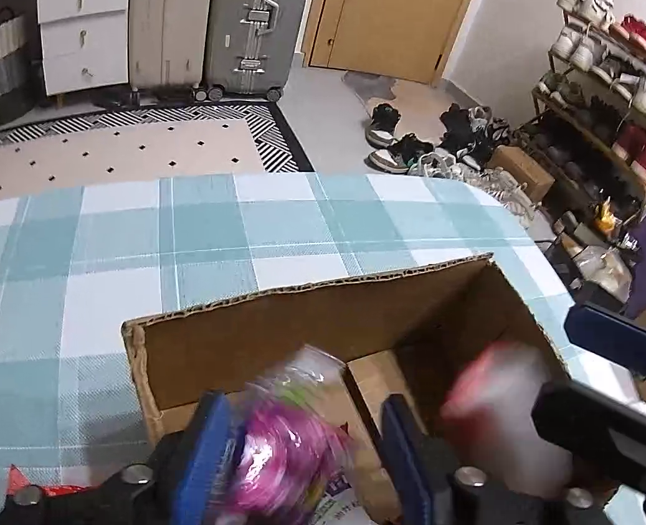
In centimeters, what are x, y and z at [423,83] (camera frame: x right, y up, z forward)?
(74.6, 133.0, 255.0)

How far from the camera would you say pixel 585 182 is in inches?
54.86

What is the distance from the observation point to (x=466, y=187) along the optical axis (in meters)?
0.550

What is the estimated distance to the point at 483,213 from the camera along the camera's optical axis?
509mm

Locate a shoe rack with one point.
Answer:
[619, 99]

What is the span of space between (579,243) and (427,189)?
2.864 feet

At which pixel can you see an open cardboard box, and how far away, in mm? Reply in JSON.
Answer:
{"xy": [314, 311], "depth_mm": 195}

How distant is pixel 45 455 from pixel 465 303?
31.3cm

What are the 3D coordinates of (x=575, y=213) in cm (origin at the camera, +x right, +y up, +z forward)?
(113.4, 25.0, 144.5)

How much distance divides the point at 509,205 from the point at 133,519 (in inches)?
63.17

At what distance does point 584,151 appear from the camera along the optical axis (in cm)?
146.9

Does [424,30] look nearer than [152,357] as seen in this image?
No

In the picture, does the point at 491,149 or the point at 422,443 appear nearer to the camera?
the point at 422,443

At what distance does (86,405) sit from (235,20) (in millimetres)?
1601

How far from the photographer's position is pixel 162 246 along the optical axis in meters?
0.329

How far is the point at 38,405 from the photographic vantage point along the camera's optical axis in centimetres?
20.3

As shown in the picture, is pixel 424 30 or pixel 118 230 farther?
pixel 424 30

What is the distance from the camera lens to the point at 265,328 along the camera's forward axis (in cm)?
18.8

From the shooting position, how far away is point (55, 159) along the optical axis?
115.0 centimetres
